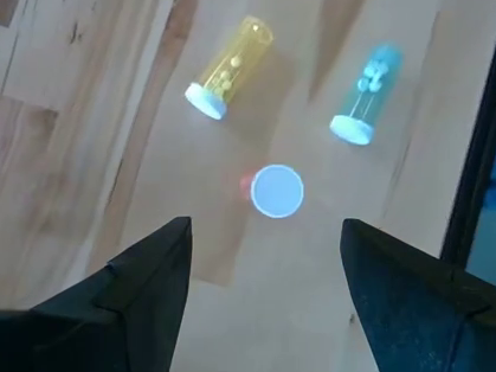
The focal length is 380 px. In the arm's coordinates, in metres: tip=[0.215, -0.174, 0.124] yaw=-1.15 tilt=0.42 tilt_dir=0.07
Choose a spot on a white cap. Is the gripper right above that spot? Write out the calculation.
White cap: pixel (277, 188)
Where the gripper would land: (222, 208)
Gap right in the picture ≈ 0.020 m
Gap up in the picture ≈ 0.013 m
Picture right, in the arm's axes = (cos(yaw), sin(yaw)) = (cos(-1.15), sin(-1.15)) = (0.408, -0.913)
Picture up, in the arm's axes = (-sin(yaw), cos(yaw)) = (0.913, 0.408)
Move = gap right × picture right + gap up × picture up = 0.020 × (0.408, -0.913) + 0.013 × (0.913, 0.408) = (0.020, -0.013) m
Target = tip + move = (0.215, -0.174) + (0.020, -0.013) = (0.235, -0.187) m
Length of the move = √(0.020² + (-0.013)²) = 0.024 m
Lined up (within 0.02 m)? 0.024 ≥ 0.02, so no
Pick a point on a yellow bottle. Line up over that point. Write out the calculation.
Yellow bottle: pixel (211, 91)
Where the gripper would land: (222, 208)
Gap right in the picture ≈ -0.010 m
Gap up in the picture ≈ 0.070 m
Picture right, in the arm's axes = (cos(yaw), sin(yaw)) = (cos(-1.15), sin(-1.15)) = (0.408, -0.913)
Picture up, in the arm's axes = (-sin(yaw), cos(yaw)) = (0.913, 0.408)
Move = gap right × picture right + gap up × picture up = -0.010 × (0.408, -0.913) + 0.070 × (0.913, 0.408) = (0.060, 0.038) m
Target = tip + move = (0.215, -0.174) + (0.060, 0.038) = (0.275, -0.136) m
Length of the move = √(0.060² + 0.038²) = 0.071 m
Lined up to begin with (within 0.02 m)? 0.071 ≥ 0.02, so no
